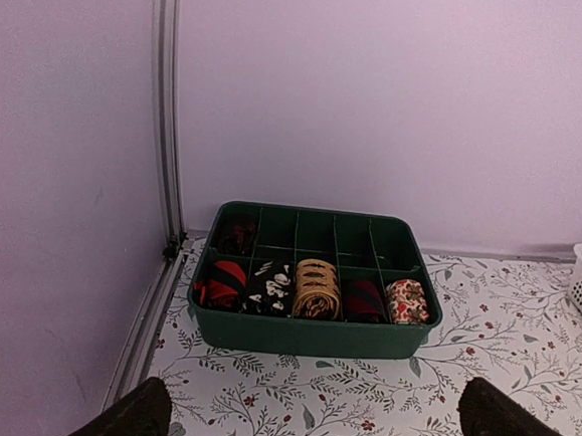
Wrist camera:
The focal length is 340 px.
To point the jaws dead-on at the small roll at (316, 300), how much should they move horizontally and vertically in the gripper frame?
Right by 1 millimetre, down by 170 millimetres.
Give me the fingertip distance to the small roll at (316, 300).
Around 320 millimetres.
